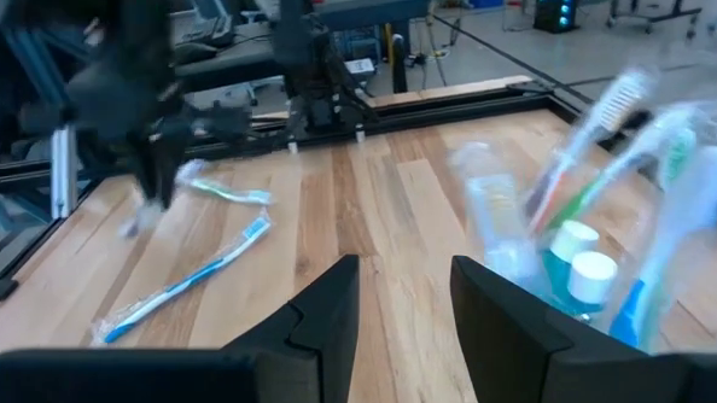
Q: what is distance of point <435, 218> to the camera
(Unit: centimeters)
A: 42.9 cm
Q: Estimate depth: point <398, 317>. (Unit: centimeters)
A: 32.3 cm
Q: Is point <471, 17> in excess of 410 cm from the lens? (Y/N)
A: Y
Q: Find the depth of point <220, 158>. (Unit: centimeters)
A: 63.0 cm
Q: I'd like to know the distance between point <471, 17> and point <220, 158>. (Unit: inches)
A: 221.4 in
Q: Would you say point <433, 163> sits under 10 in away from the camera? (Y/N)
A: N
